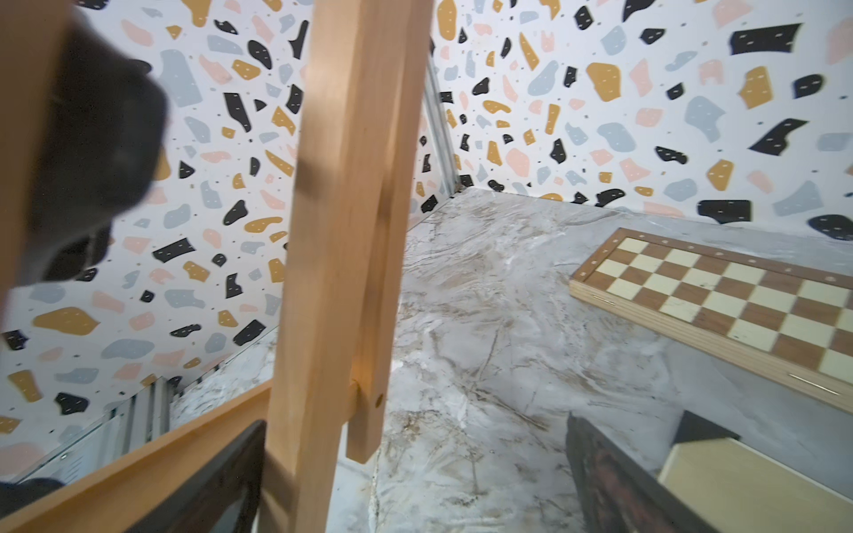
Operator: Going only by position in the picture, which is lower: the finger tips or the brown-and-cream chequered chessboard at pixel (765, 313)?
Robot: the finger tips
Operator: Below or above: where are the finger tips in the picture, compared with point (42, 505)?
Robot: above
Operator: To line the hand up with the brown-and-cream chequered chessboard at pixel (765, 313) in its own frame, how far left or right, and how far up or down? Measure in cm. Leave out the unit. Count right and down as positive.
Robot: +30.8, +6.8
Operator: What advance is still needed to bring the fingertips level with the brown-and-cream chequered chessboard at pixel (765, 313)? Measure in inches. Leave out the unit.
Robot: 6.3
